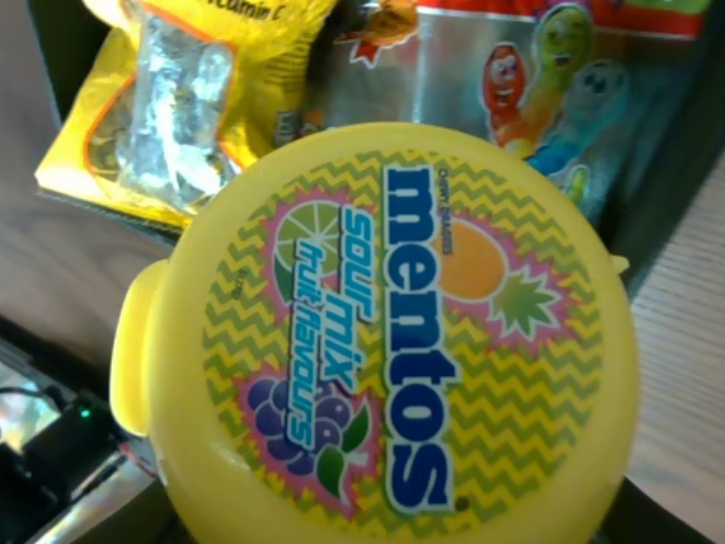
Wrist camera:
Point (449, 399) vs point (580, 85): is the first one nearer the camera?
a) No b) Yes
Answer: b) Yes
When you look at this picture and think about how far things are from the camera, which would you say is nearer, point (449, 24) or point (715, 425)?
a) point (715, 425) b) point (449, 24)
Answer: b) point (449, 24)
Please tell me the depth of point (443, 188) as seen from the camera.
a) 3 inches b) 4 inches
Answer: a) 3 inches
